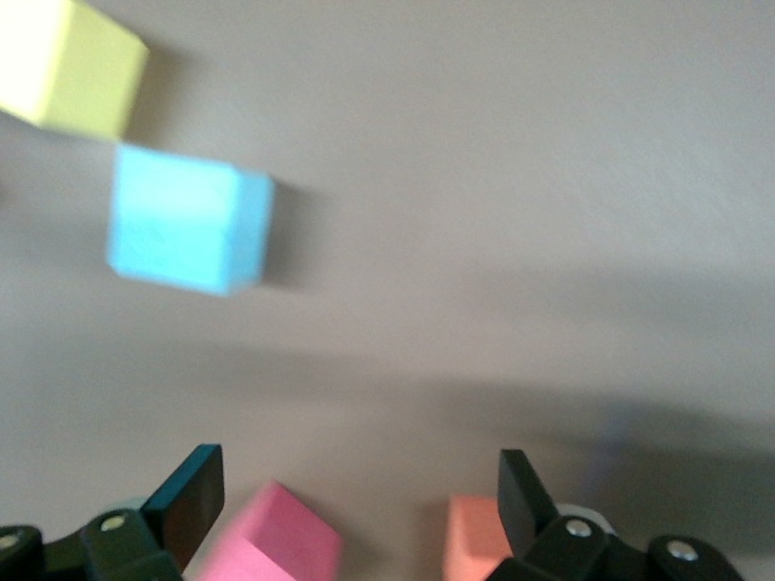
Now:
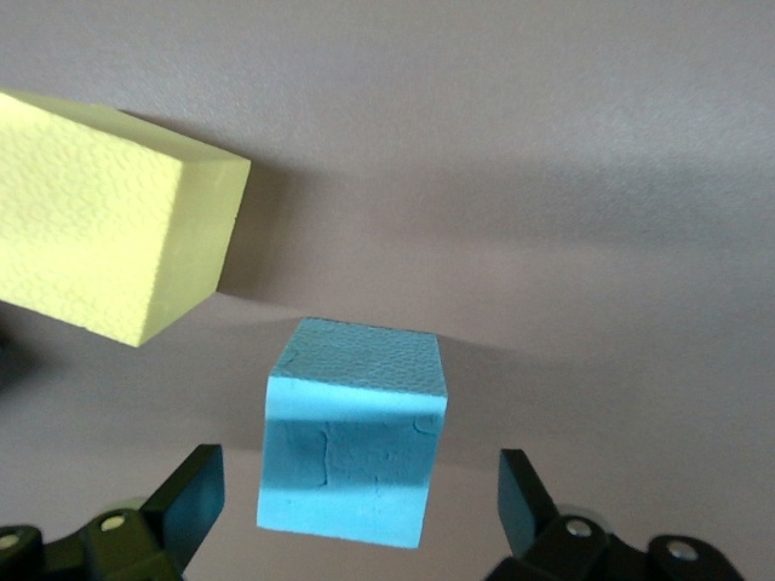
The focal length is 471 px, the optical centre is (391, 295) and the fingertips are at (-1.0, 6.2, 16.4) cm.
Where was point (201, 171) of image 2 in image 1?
[94, 22]
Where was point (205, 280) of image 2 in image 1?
[97, 120]
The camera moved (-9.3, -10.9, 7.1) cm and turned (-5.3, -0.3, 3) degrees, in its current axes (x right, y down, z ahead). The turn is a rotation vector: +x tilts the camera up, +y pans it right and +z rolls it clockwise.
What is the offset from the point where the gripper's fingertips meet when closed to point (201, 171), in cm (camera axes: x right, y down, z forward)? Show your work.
Match in image 1: (94, 22)
Lens distortion: small
With the camera's turn undone = (94, 22) rotated by (5.3, 0.3, -3) degrees = (64, -21)
Shift in y = -21 - 171 = -192 px
Pixels from centre = -21 - 295 = -316 px
Depth = (focal length * move down - pixels from centre * move ahead) / shift = (471 * (-10.9) - (-316) * 7.1) / (-192) = (-5133.9 - (-2243.6)) / (-192) = -2890.3 / (-192) = 15.1 cm
Right of the camera = (x - centre x) * depth / focal length = (201 - 391) * 15.1 / 471 = -6.1 cm
Down from the camera = (y - centre y) * depth / focal length = (171 - 295) * 15.1 / 471 = -4.0 cm
Offset = (right, down, depth) - fingertips = (-6.1, -4.0, 15.1) - (-1.0, 6.2, 16.4) = (-5.1, -10.2, -1.3) cm
Between the fingers? no
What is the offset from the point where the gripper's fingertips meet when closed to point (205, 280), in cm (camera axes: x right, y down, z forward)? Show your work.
Match in image 1: (97, 120)
Lens distortion: small
With the camera's turn undone = (97, 120) rotated by (5.3, 0.3, -3) degrees = (79, 86)
Shift in y = 86 - 280 = -194 px
Pixels from centre = 86 - 295 = -209 px
Depth = (focal length * move down - pixels from centre * move ahead) / shift = (471 * (-10.9) - (-209) * 7.1) / (-194) = (-5133.9 - (-1483.9)) / (-194) = -3650 / (-194) = 18.8 cm
Right of the camera = (x - centre x) * depth / focal length = (205 - 391) * 18.8 / 471 = -7.4 cm
Down from the camera = (y - centre y) * depth / focal length = (280 - 295) * 18.8 / 471 = -0.6 cm
Offset = (right, down, depth) - fingertips = (-7.4, -0.6, 18.8) - (-1.0, 6.2, 16.4) = (-6.4, -6.8, 2.4) cm
Between the fingers? no
